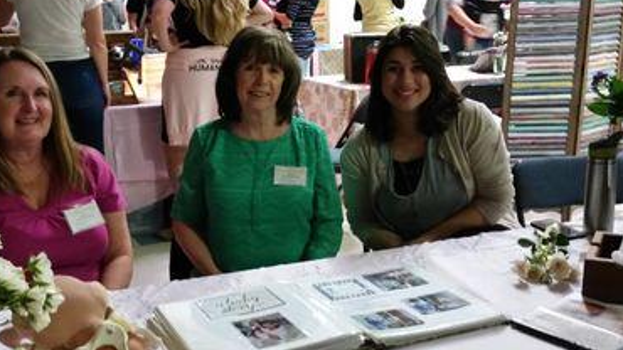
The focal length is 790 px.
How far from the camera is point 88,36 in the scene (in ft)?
11.3

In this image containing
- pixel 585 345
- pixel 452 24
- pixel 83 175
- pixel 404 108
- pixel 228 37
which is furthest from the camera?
pixel 452 24

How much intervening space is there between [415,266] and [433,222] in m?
0.57

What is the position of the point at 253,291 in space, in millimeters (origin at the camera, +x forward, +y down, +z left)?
(1474, 220, 109)

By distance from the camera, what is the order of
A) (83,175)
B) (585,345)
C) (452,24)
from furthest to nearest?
(452,24)
(83,175)
(585,345)

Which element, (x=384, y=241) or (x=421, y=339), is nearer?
(x=421, y=339)

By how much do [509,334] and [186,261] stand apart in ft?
3.73

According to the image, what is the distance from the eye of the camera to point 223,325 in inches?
51.8

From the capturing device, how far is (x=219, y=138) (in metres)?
2.16

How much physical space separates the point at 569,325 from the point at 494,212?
0.85 metres

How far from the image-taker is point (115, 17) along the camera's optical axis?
18.8 ft

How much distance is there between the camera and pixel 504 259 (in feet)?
5.81

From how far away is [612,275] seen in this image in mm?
1506

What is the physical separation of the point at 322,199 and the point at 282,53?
0.42 m

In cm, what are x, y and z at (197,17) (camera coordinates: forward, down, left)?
(337, -67, 49)

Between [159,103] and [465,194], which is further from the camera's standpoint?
[159,103]

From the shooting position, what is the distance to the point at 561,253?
5.52 ft

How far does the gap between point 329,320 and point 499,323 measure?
31cm

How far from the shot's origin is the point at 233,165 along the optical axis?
7.04 feet

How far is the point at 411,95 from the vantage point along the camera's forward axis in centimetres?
219

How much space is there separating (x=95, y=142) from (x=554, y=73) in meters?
2.08

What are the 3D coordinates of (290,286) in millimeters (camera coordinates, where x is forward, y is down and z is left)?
(1506, 214, 41)

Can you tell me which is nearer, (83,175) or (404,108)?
(83,175)
